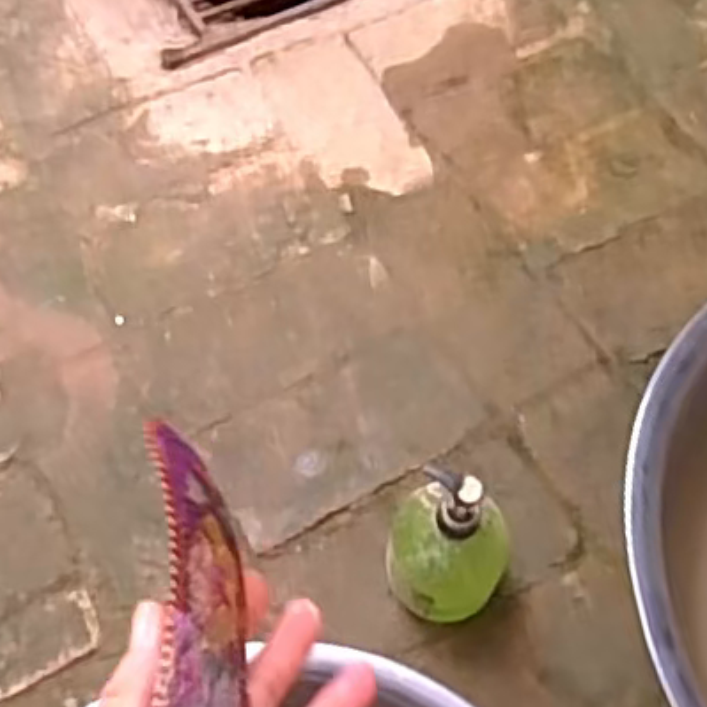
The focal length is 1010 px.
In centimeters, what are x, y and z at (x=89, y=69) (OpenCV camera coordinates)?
(-26.8, -28.7, 100.7)

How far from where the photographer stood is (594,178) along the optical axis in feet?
3.232

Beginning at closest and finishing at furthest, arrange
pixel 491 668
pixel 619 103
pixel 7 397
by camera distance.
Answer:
pixel 491 668 → pixel 7 397 → pixel 619 103

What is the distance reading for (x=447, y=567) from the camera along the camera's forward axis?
0.703 m

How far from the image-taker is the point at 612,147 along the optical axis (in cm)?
100.7

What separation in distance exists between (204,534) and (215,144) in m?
0.672

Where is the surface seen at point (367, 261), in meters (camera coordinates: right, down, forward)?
(0.013, -0.084, 0.926)

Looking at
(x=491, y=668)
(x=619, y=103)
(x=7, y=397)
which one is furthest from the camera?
(x=619, y=103)

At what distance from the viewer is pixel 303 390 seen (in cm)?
86.1

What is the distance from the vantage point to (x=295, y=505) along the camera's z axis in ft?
2.652

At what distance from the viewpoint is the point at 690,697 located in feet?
1.985

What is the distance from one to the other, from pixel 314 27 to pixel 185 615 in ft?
2.780

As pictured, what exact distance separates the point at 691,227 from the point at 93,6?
25.55 inches

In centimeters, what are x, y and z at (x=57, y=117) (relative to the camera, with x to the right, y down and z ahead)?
(-29.1, -23.1, 97.5)

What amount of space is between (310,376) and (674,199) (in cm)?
39.5

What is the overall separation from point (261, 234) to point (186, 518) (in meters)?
0.600

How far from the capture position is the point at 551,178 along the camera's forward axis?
980mm

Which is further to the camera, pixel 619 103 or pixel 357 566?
pixel 619 103

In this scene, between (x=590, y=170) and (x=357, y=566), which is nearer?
(x=357, y=566)

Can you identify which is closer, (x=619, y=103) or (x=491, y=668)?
(x=491, y=668)

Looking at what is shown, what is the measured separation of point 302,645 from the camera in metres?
0.396

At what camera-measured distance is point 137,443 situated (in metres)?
0.824

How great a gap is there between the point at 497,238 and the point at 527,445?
20.8 cm
